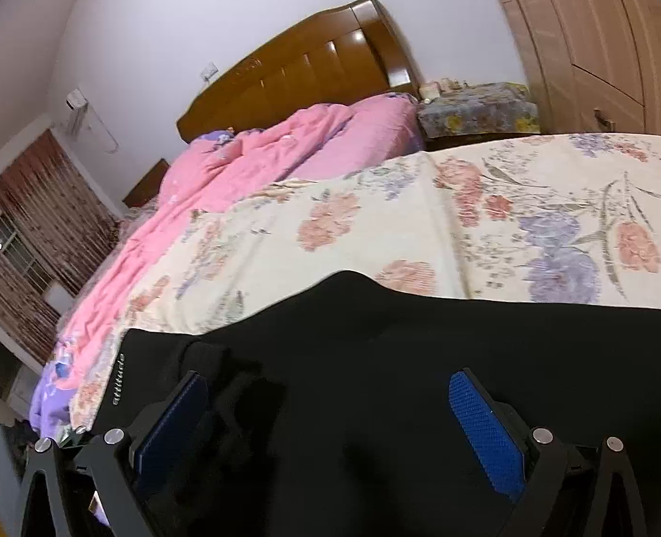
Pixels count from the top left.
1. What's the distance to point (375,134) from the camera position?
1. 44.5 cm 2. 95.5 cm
2
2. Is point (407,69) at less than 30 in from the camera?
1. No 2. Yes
1
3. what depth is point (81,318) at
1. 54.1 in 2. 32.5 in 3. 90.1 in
2
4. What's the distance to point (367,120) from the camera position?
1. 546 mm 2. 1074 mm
2
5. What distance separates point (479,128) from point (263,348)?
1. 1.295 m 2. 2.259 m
1
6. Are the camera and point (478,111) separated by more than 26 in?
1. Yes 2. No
1
